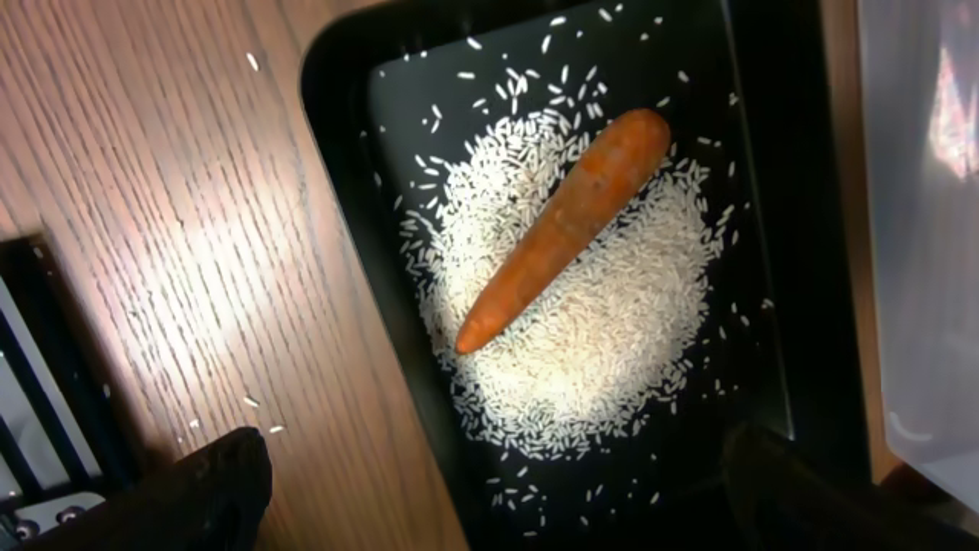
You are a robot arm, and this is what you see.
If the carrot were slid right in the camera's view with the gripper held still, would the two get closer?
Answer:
No.
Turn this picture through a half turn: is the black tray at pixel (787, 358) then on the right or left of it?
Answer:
Left.
